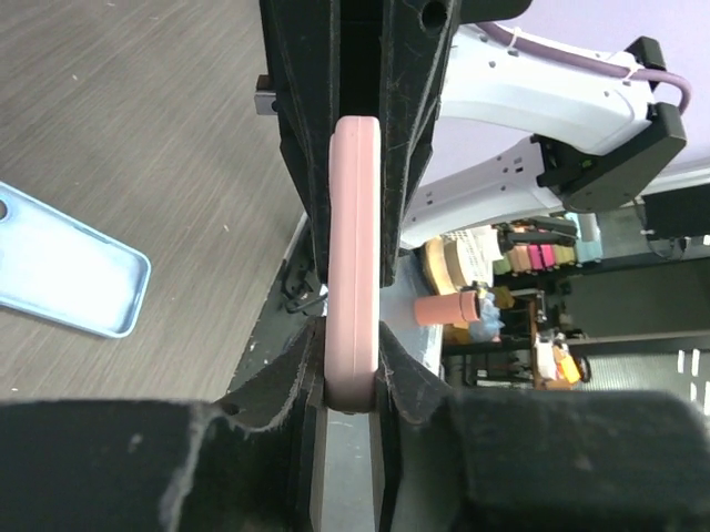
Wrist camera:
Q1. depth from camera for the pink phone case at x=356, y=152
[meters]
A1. 0.113

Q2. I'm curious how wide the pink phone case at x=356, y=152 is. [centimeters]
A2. 1.2

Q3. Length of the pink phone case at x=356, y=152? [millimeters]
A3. 74

